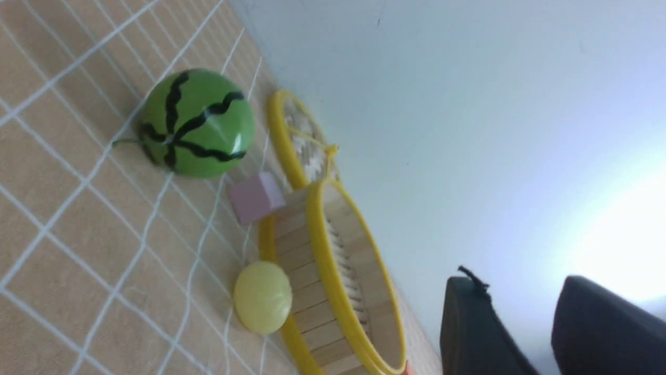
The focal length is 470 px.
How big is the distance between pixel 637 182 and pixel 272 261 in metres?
0.724

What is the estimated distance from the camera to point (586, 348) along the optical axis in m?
0.100

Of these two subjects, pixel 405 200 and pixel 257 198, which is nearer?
pixel 257 198

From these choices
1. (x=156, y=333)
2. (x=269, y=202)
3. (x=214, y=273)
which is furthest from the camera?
(x=269, y=202)

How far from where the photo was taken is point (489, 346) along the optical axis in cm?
8.6

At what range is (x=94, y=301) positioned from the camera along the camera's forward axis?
230mm

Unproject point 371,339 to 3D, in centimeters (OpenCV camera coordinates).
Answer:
(4.5, 17.8, 55.3)

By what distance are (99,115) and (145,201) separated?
0.191 feet

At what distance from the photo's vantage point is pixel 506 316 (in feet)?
3.480

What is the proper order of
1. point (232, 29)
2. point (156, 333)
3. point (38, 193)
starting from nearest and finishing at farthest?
1. point (38, 193)
2. point (156, 333)
3. point (232, 29)

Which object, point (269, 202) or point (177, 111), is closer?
point (177, 111)

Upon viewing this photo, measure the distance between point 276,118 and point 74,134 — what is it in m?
0.347

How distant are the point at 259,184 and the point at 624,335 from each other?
339 millimetres

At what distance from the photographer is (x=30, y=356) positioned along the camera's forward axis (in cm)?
18.9

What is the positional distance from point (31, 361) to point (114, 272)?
2.58 inches

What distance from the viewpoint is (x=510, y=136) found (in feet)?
2.599

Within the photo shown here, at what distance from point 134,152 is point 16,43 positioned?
0.286 ft

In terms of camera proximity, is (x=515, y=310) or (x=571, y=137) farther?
(x=515, y=310)

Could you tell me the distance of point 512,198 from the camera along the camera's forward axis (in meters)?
0.867

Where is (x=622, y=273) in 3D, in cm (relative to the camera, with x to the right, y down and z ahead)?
(59.1, 17.6, 97.0)

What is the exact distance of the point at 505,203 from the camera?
873mm

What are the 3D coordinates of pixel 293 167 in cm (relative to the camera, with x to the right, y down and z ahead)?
(-4.9, -2.4, 58.1)

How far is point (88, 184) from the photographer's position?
25.8cm
